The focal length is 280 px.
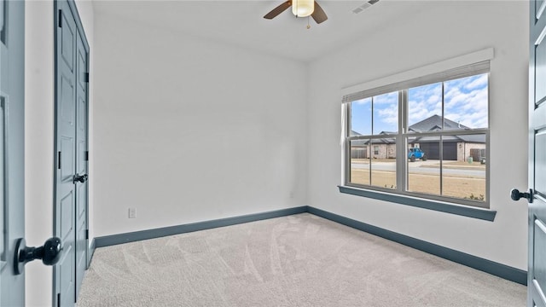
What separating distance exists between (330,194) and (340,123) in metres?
1.13

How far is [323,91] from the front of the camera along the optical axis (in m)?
4.60

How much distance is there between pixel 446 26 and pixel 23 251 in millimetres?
3615

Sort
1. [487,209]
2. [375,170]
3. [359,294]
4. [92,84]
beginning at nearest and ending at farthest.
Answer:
[359,294]
[487,209]
[92,84]
[375,170]

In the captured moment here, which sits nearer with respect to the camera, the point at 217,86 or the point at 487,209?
the point at 487,209

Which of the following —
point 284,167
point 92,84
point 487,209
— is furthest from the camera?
point 284,167

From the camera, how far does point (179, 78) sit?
12.2 feet

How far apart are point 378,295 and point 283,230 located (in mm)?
1801

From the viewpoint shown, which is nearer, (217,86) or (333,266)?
(333,266)

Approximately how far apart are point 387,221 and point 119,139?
11.3 feet

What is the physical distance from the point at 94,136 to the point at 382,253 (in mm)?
3479

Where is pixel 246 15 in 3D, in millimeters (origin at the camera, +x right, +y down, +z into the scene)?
(-314, -1611, 3256)

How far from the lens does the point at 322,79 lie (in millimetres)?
4629

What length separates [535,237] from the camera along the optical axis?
1172 millimetres

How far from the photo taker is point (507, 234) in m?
2.48

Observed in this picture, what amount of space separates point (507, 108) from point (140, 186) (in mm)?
3943

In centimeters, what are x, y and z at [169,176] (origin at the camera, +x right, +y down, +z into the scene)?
(-136, 30, 365)

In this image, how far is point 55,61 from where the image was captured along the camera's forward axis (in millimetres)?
1422

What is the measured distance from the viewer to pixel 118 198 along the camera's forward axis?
3324 mm

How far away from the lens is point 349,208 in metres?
4.09

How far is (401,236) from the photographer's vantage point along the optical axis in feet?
11.0

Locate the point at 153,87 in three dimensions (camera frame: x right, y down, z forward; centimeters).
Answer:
(-152, -84, 353)

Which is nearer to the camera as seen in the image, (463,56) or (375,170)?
(463,56)
